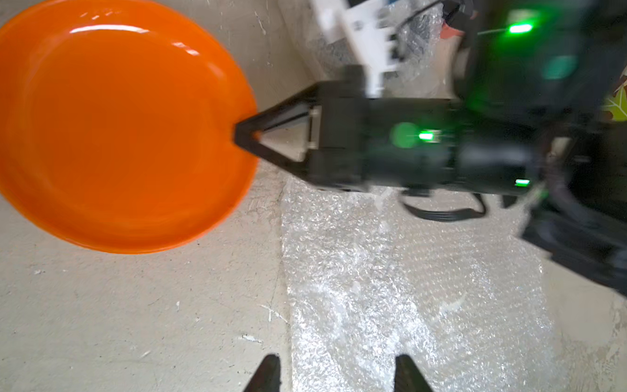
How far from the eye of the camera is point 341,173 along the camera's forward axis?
7.67 inches

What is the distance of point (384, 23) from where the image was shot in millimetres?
214

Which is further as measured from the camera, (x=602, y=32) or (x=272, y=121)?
(x=272, y=121)

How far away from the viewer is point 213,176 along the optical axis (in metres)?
0.276

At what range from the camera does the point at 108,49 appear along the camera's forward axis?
0.262 m

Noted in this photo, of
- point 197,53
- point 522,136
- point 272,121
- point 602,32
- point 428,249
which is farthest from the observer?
point 428,249

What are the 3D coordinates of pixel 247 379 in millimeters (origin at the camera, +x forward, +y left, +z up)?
(278, 56, -149)

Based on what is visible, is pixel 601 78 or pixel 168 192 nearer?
pixel 601 78

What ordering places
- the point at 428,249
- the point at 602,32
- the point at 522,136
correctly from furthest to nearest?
the point at 428,249 → the point at 522,136 → the point at 602,32

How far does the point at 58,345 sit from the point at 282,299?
0.164 m

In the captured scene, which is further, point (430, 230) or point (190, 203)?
point (430, 230)

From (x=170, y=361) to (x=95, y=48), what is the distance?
23.7 cm

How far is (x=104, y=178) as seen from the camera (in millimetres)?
254

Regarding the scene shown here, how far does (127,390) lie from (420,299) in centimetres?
29.0

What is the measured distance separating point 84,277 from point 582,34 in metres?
0.330

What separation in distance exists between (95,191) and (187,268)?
3.44 inches

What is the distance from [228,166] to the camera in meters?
0.277

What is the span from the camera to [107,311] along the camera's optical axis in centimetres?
25.1

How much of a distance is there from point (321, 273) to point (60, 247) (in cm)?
21.1

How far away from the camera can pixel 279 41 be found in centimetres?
34.9

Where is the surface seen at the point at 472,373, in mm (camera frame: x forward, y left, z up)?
(373, -197, -204)

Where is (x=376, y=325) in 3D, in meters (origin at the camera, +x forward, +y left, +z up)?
(0.334, -0.069, -0.130)

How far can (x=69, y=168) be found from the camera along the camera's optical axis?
0.812 feet
